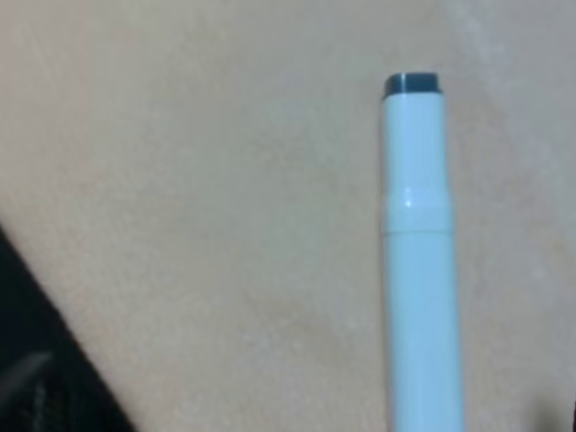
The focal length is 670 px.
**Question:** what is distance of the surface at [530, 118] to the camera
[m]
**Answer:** 0.154

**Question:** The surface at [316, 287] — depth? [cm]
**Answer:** 14.9

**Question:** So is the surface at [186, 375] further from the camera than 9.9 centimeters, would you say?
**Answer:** Yes.

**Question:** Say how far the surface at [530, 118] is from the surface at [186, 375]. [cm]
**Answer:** 9.7

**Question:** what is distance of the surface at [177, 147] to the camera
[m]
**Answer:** 0.150

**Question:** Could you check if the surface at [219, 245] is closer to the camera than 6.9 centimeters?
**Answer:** No.

